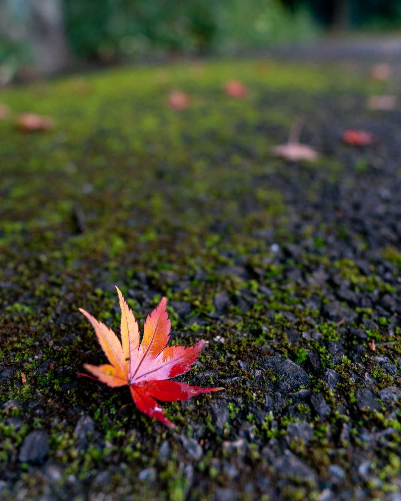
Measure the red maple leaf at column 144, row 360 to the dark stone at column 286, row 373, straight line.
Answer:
About 51 millimetres.
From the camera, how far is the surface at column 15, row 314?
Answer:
About 208 millimetres.
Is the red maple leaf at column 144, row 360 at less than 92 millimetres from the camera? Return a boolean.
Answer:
False
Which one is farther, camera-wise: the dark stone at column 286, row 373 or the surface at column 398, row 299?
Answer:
The surface at column 398, row 299.
